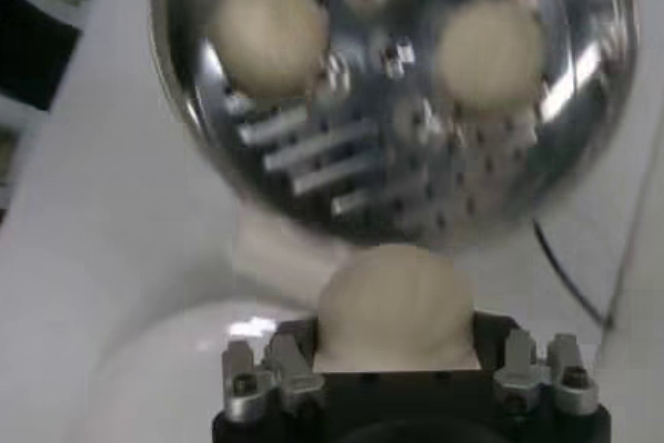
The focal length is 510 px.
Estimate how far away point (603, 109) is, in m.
0.32
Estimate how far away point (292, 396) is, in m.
0.15
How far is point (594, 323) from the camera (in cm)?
52.2
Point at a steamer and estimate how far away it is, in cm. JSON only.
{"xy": [395, 82], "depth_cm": 36.3}
